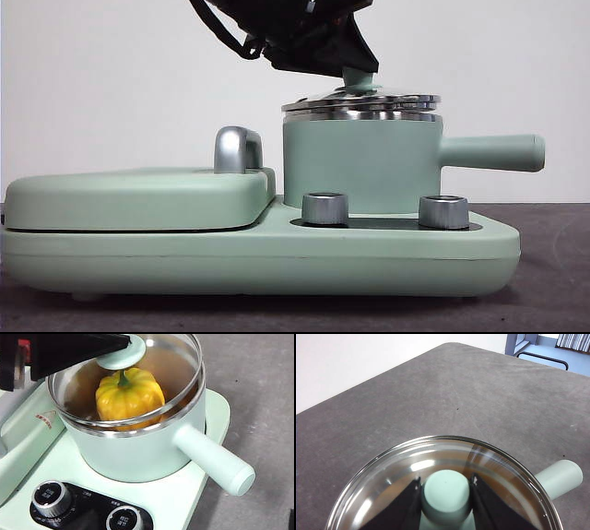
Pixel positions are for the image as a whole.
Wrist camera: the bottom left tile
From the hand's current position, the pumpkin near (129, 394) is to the left.
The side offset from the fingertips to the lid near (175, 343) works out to 0.018 meters to the left.
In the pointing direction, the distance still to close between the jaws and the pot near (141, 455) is 0.202 meters.
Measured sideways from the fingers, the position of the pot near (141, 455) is 0.050 meters to the left.
